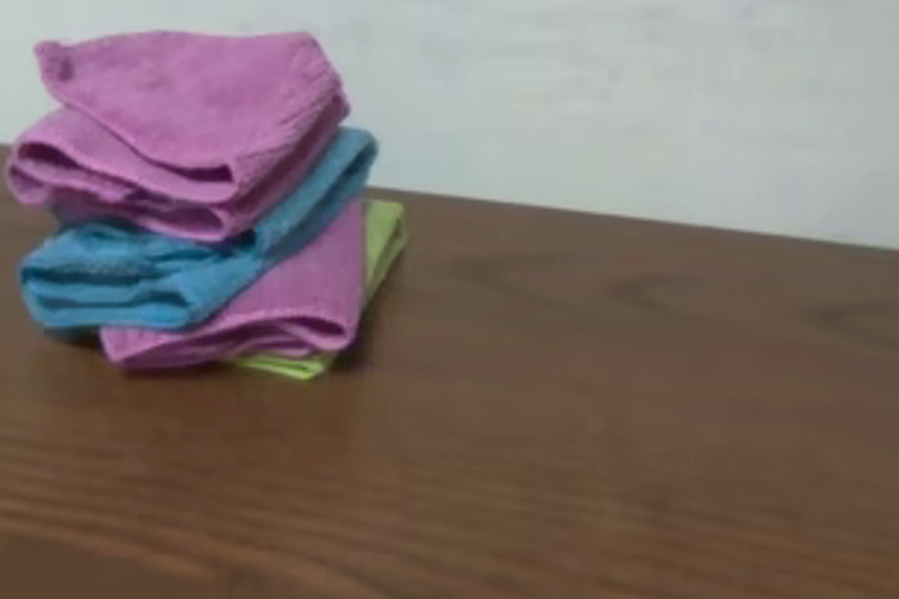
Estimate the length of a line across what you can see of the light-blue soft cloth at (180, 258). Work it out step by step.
Physical size ~ 15.6 cm
Edges: (31, 311), (350, 199)
Size in the image = sqrt((350 - 31)**2 + (311 - 199)**2) = 338 px
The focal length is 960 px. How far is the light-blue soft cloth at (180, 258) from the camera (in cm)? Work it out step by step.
Depth = focal length * physical size / size in the image = 960 * 15.6 / 338 = 44.3 cm
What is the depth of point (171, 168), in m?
0.389
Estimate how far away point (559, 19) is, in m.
0.595
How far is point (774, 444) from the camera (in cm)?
41.8
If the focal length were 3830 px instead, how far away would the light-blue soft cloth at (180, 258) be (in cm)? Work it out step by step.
Depth = focal length * physical size / size in the image = 3830 * 15.6 / 338 = 176.8 cm
